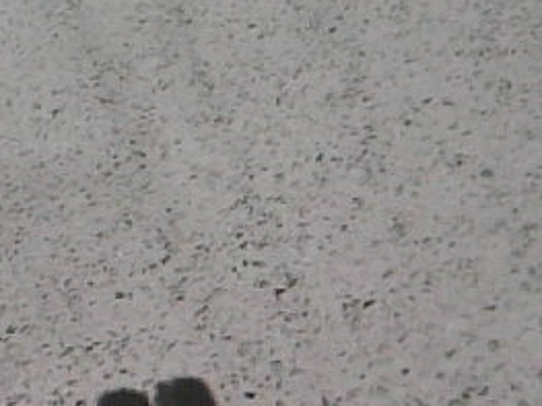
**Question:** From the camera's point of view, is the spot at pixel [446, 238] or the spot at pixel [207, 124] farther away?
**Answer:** spot at pixel [207, 124]

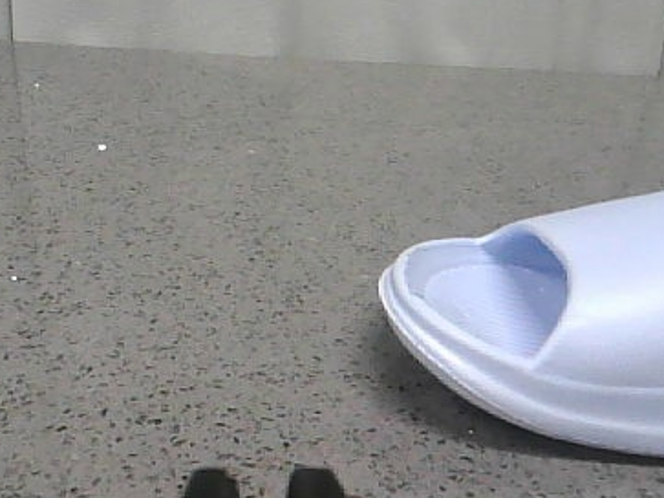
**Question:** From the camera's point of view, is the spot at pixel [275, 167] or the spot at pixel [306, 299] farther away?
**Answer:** spot at pixel [275, 167]

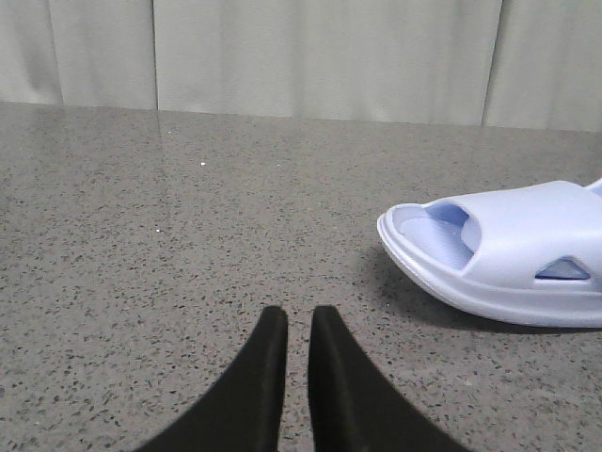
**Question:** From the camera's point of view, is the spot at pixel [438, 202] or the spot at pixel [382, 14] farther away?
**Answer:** spot at pixel [382, 14]

